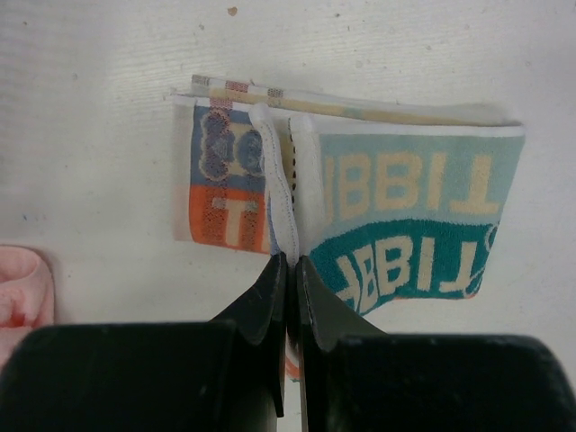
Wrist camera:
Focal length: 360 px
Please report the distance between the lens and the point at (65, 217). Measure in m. Estimated at 0.305m.
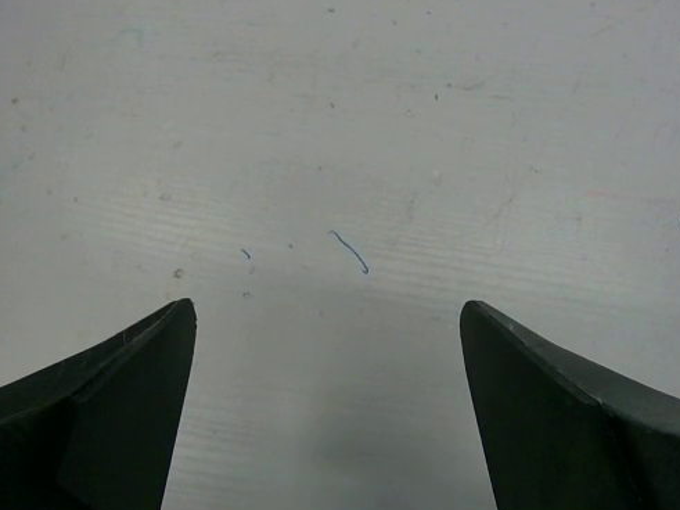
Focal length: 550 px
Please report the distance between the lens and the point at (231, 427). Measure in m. Estimated at 0.220m.
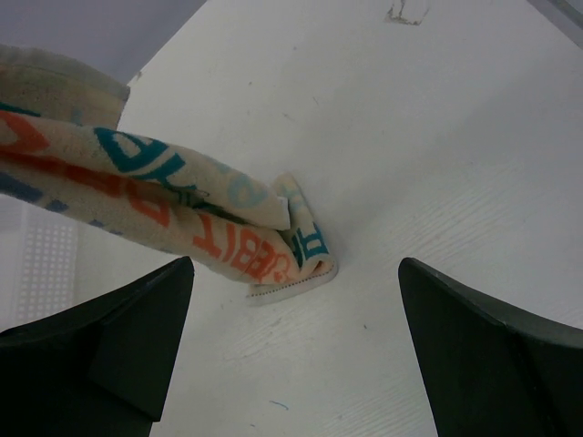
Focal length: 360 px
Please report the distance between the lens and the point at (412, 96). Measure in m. Estimated at 0.383m.
